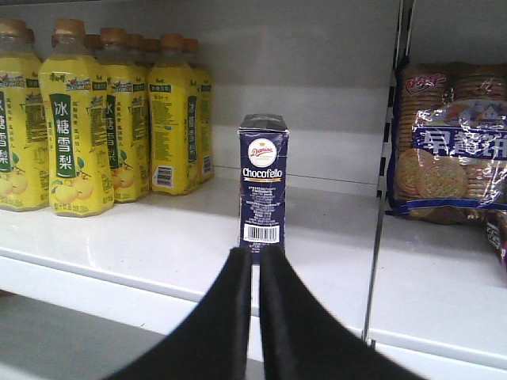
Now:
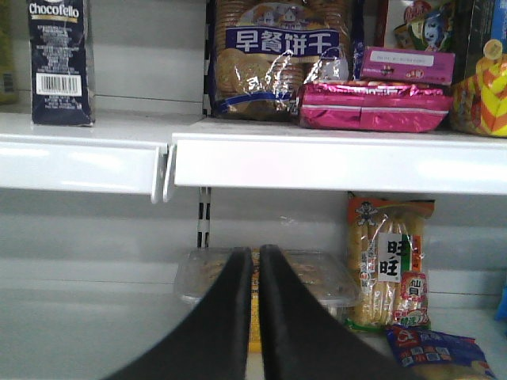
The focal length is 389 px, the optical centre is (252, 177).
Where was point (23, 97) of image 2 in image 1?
[217, 173]
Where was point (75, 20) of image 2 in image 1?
[279, 179]
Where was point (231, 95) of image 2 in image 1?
[414, 197]
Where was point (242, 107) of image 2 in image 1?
[425, 211]
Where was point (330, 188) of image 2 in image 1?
out of view
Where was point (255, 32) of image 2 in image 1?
[447, 133]
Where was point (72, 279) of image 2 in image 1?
hidden
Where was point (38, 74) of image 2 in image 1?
[246, 225]
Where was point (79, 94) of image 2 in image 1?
[277, 241]
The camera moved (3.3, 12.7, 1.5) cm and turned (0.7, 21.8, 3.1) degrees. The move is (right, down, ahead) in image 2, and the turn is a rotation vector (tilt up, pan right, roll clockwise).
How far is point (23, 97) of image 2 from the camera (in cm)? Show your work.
In image 1: (217, 173)
Lens distortion: small
Corrected for the turn = (217, 173) rotated by (-0.7, -21.8, -3.1) degrees = (54, 184)
Disparity in y = 184 − 97 = 87 px
Pixels from centre = 184 − 177 = 7 px
Depth = (focal length × move down − pixels from centre × move ahead) / disparity = (389 × 12.7 − 7 × 1.5) / 87 = (4940.3 − 10.5) / 87 = 4929.8 / 87 = 56.7 cm
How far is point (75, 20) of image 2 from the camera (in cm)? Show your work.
In image 1: (279, 179)
Lens distortion: small
Corrected for the turn = (279, 179) rotated by (-0.7, -21.8, -3.1) degrees = (127, 187)
Disparity in y = 187 − 20 = 167 px
Pixels from centre = 187 − 177 = 10 px
Depth = (focal length × move down − pixels from centre × move ahead) / disparity = (389 × 12.7 − 10 × 1.5) / 167 = (4940.3 − 15) / 167 = 4925.3 / 167 = 29.5 cm
